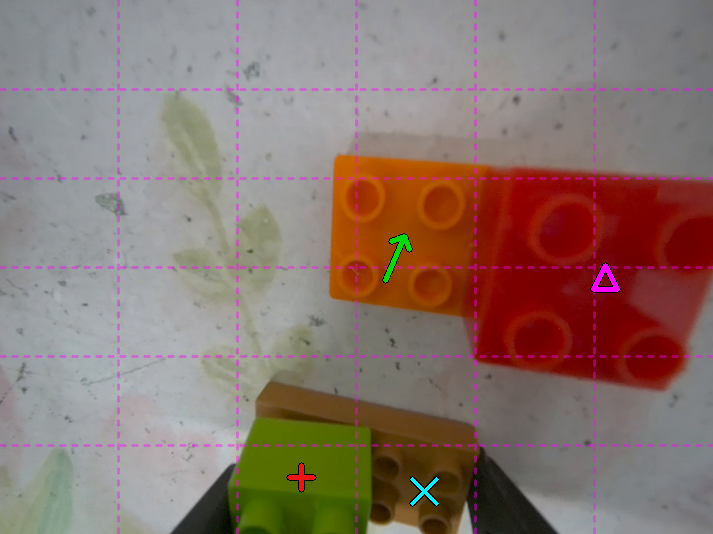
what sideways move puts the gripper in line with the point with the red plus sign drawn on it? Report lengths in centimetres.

Left: 1.3 centimetres.

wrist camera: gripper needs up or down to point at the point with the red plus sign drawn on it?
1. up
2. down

1

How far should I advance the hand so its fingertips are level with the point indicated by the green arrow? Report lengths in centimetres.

0.7 centimetres.

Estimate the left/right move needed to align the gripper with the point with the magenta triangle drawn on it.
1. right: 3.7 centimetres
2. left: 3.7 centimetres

1

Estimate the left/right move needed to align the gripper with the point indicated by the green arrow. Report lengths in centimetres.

Right: 1.0 centimetres.

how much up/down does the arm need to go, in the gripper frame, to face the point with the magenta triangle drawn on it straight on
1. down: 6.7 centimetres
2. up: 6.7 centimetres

2

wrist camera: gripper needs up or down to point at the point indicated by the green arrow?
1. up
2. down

1

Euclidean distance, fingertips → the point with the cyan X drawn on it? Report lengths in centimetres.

1.9 centimetres.

